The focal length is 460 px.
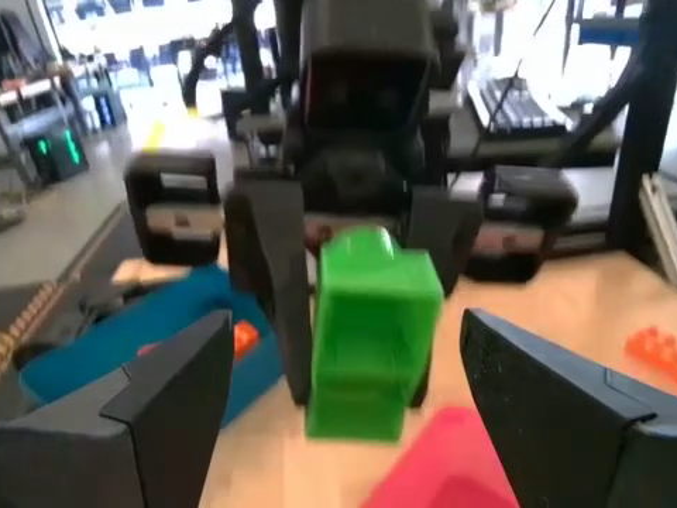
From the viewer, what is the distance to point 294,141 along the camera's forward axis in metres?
0.194

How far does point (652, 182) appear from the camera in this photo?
597 mm

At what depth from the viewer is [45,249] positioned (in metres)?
2.856

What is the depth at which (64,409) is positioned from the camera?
0.197 feet

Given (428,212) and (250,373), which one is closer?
(428,212)

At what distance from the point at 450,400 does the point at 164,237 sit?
0.340 meters

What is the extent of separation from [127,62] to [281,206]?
211.99 inches

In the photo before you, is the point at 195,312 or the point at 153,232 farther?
the point at 195,312

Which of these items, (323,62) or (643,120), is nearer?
(323,62)

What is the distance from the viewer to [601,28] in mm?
3991

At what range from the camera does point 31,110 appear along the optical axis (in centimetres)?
427.5

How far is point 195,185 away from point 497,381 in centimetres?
14.3

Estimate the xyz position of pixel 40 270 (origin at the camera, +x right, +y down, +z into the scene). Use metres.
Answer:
(-1.795, 0.098, 2.602)

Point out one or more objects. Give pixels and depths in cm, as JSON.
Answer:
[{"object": "block", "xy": [374, 332], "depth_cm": 12.8}]

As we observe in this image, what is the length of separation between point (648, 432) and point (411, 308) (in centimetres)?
6.8

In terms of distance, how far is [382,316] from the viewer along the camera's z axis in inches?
4.91

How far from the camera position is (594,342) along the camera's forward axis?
0.497 metres

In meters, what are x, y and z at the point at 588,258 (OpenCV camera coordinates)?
(0.335, 0.007, 0.637)
